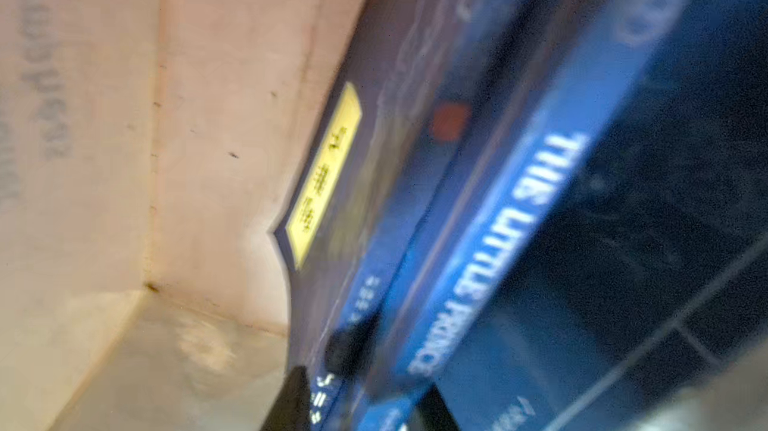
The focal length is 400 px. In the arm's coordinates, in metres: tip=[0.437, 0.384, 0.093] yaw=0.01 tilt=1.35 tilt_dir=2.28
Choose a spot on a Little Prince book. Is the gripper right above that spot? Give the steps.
Little Prince book: pixel (486, 258)
Where the gripper would land: (354, 393)
Offset right in the image ≈ 0.047 m
Offset up in the image ≈ 0.023 m
Image right, in the arm's axes = (cos(yaw), sin(yaw)) = (cos(0.01), sin(0.01)) = (1.000, 0.010)
Image up, in the arm's axes = (-sin(yaw), cos(yaw)) = (-0.010, 1.000)
Move = offset right * image right + offset up * image up = 0.047 * (1.000, 0.010) + 0.023 * (-0.010, 1.000) = (0.047, 0.023) m
Goal = tip + move = (0.437, 0.384) + (0.047, 0.023) = (0.484, 0.407) m
Distance to move = sqrt(0.047^2 + 0.023^2) = 0.052 m
Lined up (within 0.02 m)? 0.052 >= 0.02, so no
